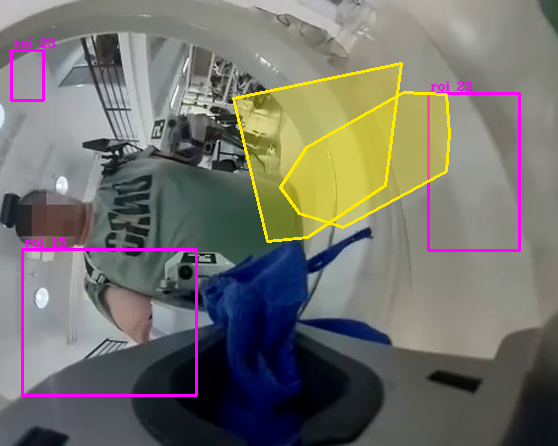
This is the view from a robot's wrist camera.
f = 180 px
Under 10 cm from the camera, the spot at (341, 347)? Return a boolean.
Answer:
true
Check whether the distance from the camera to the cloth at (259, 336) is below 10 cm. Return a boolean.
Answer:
true
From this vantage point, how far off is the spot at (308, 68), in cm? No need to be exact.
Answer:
19 cm
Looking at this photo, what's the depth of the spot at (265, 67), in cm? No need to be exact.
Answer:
20 cm
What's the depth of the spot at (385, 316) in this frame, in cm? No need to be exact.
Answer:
14 cm
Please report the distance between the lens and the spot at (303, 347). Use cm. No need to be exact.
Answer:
7 cm
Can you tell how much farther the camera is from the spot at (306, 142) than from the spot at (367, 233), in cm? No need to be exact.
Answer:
7 cm
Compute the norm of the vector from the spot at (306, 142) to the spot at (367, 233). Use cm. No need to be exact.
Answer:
13 cm
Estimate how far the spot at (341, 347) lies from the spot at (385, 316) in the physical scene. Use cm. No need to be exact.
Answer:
11 cm
